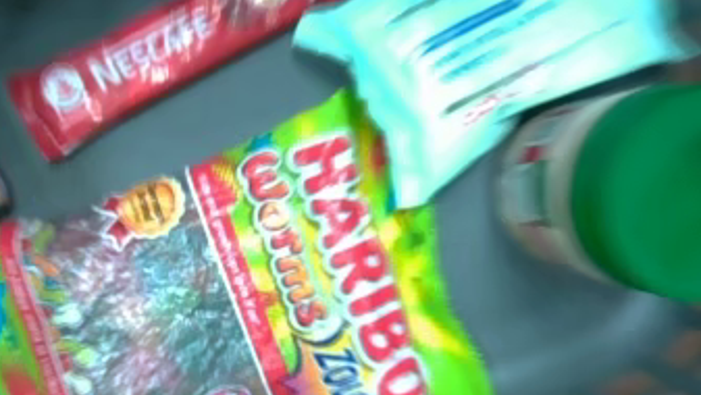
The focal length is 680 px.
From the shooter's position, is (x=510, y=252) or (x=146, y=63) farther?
(x=510, y=252)

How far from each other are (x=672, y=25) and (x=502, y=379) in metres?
0.15

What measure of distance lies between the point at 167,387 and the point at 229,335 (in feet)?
0.10

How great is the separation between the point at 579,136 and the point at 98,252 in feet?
0.58

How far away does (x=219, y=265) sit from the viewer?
26.0 cm

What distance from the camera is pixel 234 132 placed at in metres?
0.27

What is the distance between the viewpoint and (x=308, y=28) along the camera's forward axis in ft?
0.84

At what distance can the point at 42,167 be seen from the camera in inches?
10.20

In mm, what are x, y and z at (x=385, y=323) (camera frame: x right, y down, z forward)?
(13, 50, 267)

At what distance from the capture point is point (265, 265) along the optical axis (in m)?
0.26

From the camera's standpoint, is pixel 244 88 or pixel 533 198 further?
pixel 244 88

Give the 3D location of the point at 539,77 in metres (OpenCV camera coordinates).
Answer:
(0.068, -0.043, 0.254)

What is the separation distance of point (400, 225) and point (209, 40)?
103mm

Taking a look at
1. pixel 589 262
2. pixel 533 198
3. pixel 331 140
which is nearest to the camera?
pixel 589 262

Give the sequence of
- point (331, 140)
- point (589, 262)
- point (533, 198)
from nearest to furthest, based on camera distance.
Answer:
point (589, 262)
point (533, 198)
point (331, 140)

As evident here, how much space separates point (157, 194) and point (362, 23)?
101mm

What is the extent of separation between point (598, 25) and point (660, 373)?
0.14m

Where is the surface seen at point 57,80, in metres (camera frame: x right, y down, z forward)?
(-0.111, -0.045, 0.251)

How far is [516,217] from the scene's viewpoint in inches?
10.54

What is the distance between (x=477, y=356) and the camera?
0.911ft

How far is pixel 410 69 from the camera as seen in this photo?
24.8 cm

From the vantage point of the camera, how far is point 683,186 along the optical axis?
207 millimetres

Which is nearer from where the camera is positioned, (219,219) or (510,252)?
(219,219)
